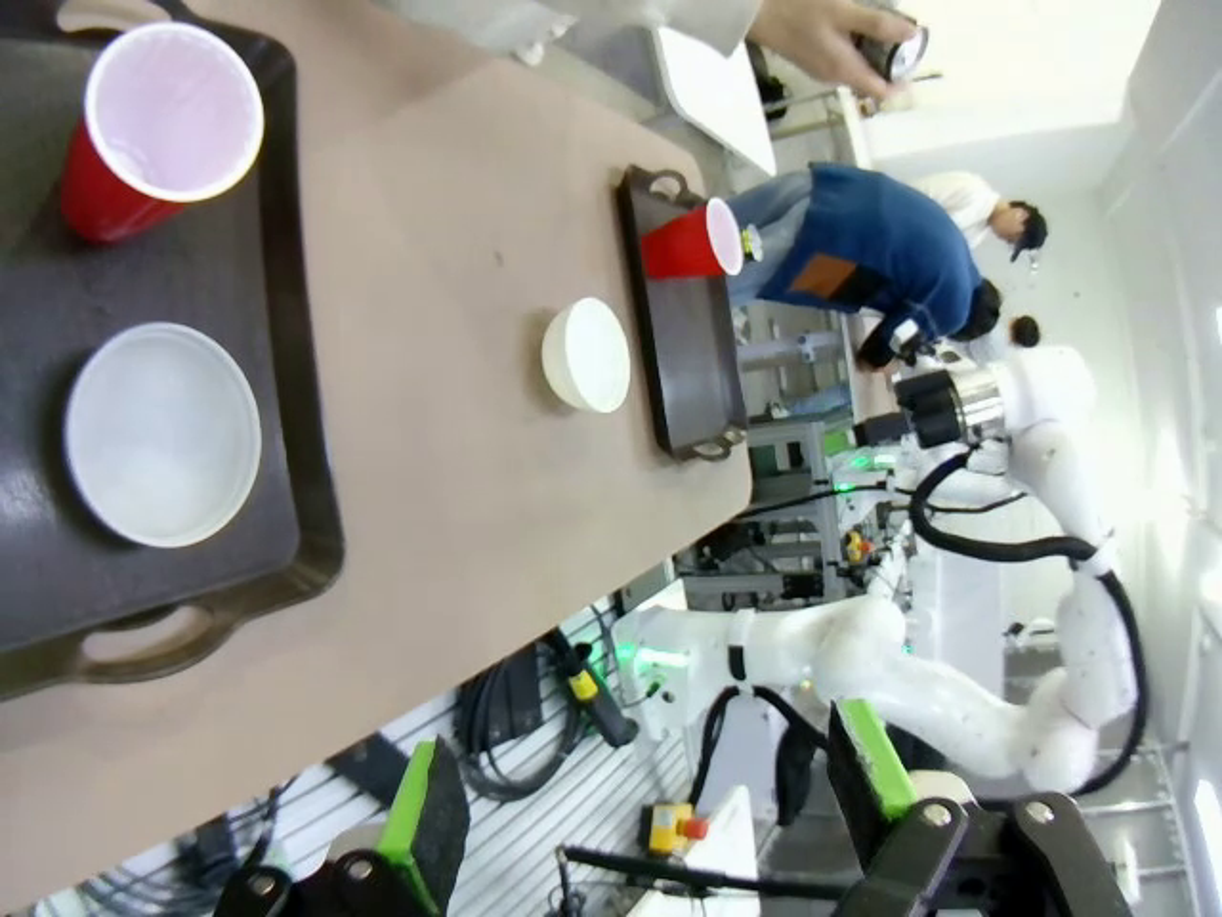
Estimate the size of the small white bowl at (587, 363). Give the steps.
Actual span ≈ 10.9 cm
Opposite edges: (586, 298), (586, 409)
Span in the image = 409 − 298 = 111 px
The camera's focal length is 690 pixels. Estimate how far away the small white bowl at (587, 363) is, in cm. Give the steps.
Distance from the camera = focal length × actual span / span in the image = 690 × 10.9 / 111 = 67.8 cm
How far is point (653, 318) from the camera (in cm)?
87.8
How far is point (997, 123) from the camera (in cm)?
354.2
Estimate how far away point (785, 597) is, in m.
2.596
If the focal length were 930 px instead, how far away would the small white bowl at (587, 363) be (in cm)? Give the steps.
Distance from the camera = focal length × actual span / span in the image = 930 × 10.9 / 111 = 91.3 cm
